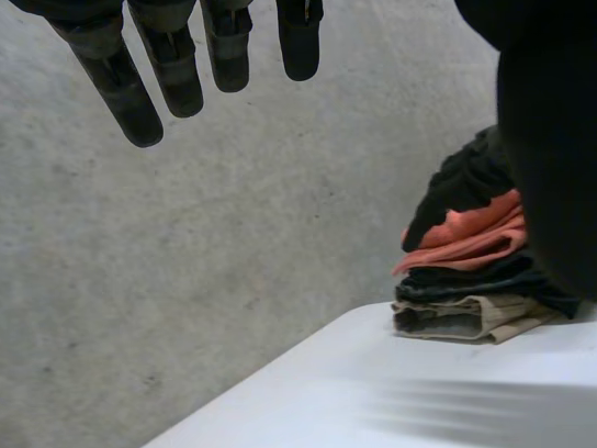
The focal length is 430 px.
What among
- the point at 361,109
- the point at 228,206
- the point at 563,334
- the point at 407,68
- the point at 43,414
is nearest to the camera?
the point at 563,334

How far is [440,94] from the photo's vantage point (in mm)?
1383

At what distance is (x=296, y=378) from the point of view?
0.612 metres

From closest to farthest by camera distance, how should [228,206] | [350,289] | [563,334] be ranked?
[563,334] < [228,206] < [350,289]

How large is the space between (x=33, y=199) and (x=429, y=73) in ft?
3.883

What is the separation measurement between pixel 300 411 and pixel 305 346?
26.2 cm

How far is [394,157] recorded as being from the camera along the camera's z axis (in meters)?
1.138

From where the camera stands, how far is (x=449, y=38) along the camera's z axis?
4.984ft

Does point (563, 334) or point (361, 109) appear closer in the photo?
point (563, 334)

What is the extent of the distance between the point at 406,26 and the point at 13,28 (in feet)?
3.530

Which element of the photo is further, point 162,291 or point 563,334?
point 162,291

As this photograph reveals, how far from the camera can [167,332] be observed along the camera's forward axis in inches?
25.67

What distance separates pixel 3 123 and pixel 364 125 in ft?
2.488

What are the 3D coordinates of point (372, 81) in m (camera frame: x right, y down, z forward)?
(0.198, -0.377, 1.153)

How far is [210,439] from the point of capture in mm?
518

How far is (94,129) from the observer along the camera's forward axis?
2.160 feet

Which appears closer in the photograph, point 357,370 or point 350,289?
point 357,370

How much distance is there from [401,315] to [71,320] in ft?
1.466

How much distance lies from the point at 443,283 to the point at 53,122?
576 mm

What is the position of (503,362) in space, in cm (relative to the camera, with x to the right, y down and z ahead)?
(20.5, 13.9, 41.7)

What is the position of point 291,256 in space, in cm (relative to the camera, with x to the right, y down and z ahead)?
(-1.3, 6.3, 83.9)

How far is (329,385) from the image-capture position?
0.535 m

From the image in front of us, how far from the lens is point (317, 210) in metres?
0.915
